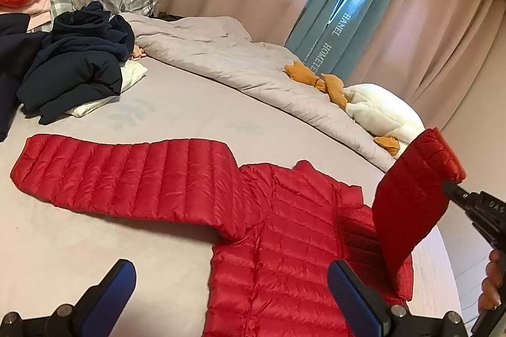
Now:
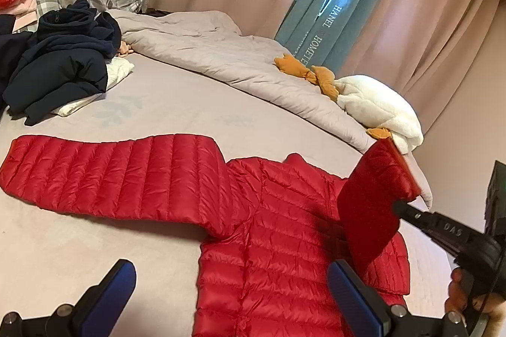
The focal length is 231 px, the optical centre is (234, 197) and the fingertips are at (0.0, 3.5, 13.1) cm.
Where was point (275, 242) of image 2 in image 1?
[284, 246]
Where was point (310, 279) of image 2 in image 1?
[316, 282]
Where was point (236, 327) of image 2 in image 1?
[245, 327]
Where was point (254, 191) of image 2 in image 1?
[265, 197]
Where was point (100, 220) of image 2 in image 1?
[116, 220]
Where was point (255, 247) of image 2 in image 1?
[266, 250]
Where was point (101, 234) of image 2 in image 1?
[115, 233]
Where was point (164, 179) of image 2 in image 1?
[180, 182]
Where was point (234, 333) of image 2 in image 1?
[243, 332]
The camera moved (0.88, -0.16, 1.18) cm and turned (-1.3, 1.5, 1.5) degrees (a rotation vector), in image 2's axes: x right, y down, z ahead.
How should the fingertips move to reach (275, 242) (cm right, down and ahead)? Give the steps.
Match in image 1: (284, 246)
Lens distortion: small
Without the rotation = (284, 246) rotated by (1.3, -1.5, -1.5) degrees = (279, 239)
Parallax in x = 279 - 275 = 4 px, too small to triangulate
Depth ≈ 32.8 cm
Right of the camera = (x - centre x) × depth / focal length = (275 - 234) × 32.8 / 231 = 5.8 cm
Down from the camera = (y - centre y) × depth / focal length = (242 - 197) × 32.8 / 231 = 6.4 cm
From the fingertips = (right, down, depth) - fingertips = (5.8, 6.4, 32.8) - (0.0, 3.5, 13.1) = (5.8, 2.9, 19.7) cm
Between the fingers? no
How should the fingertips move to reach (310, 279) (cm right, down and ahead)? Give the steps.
Match in image 1: (316, 282)
Lens distortion: too large to triangulate
Depth ≈ 30.7 cm
Right of the camera ≈ 11.0 cm
Down from the camera ≈ 11.9 cm
From the fingertips = (right, down, depth) - fingertips = (11.0, 11.9, 30.7) - (0.0, 3.5, 13.1) = (11.0, 8.4, 17.6) cm
Between the fingers? no
